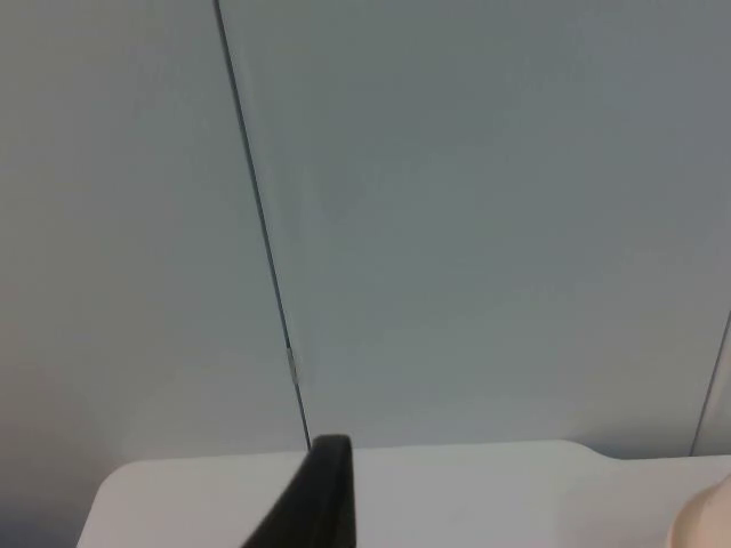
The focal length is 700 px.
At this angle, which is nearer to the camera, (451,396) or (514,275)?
(514,275)

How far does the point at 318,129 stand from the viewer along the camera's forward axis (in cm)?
50.8

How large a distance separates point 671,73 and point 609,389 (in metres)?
0.317

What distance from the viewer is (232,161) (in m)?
0.524

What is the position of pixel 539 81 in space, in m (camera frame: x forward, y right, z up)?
(0.487, 0.117, 0.142)

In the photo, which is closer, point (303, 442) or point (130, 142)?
point (130, 142)

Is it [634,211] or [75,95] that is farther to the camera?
[634,211]

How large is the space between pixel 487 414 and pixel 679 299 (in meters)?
0.213

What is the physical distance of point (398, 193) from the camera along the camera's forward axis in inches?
21.38

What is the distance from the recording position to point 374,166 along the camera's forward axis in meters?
0.528

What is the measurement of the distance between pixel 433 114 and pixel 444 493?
379mm

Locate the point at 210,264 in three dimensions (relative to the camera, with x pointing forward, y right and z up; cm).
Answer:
(58.4, -13.3, 1.9)

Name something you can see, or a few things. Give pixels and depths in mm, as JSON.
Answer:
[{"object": "cream box", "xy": [705, 523], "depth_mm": 465}]

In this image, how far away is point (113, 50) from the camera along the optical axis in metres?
0.471

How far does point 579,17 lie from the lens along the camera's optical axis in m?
0.460

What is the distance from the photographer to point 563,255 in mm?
581

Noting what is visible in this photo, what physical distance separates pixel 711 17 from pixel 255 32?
0.977ft

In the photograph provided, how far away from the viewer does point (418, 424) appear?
716mm
